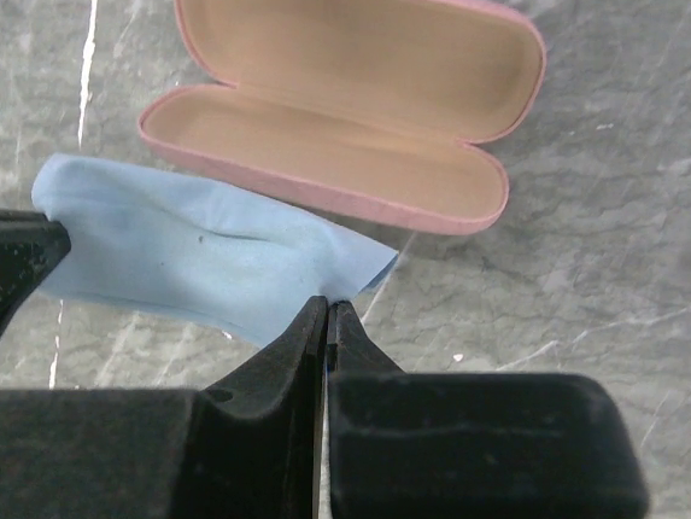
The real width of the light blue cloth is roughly 5 cm.
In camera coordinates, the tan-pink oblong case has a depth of 22 cm.
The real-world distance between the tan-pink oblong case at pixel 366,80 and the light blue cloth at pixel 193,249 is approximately 11 cm.
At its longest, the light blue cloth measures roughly 11 cm.
